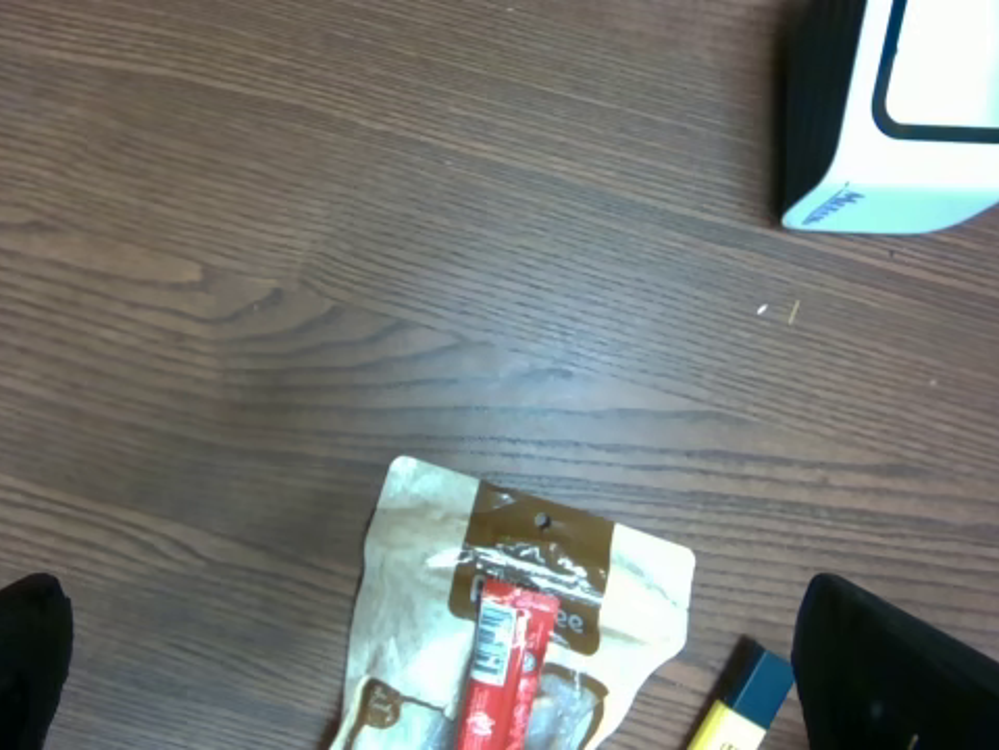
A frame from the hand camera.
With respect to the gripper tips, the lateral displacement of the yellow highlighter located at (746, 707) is 150mm to the right.
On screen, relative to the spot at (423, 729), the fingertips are higher.
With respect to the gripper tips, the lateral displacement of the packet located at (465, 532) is 19mm to the right.
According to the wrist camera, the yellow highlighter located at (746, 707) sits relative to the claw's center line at 204mm down.
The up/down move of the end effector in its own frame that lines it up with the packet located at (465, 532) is 132mm down.
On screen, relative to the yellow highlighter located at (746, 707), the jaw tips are higher.
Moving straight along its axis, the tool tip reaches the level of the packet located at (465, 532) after 181mm.
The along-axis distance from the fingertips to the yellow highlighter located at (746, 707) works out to 143mm.
